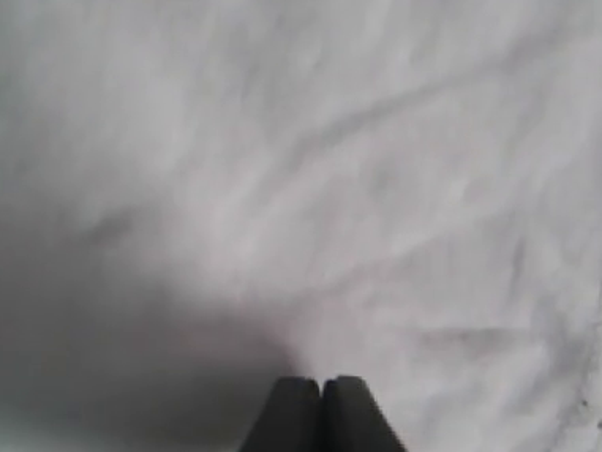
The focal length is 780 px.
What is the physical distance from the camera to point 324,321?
13.3 centimetres

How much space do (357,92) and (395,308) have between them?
0.04 m

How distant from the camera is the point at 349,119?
124mm

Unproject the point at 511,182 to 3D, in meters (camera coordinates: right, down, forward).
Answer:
(0.035, -0.007, 0.128)

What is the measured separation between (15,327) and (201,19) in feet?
0.19

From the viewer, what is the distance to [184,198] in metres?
0.13

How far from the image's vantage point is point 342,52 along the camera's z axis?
4.79 inches

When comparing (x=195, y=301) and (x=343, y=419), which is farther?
(x=195, y=301)

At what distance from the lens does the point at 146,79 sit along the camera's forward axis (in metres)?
0.12

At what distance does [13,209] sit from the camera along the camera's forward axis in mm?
125

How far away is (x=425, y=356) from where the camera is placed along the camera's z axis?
136mm

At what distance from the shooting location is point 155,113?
0.12 metres

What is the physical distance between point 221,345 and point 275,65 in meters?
0.05

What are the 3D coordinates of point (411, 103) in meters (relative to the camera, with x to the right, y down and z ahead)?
(0.018, -0.020, 0.124)

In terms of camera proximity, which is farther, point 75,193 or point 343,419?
point 75,193

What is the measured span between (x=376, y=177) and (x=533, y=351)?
0.04 metres

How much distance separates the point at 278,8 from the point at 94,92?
0.103ft

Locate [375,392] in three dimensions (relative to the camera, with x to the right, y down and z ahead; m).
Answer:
(0.013, 0.029, 0.138)

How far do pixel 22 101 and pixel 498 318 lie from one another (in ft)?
0.28

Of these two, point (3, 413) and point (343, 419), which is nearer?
point (343, 419)

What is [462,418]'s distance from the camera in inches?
5.49
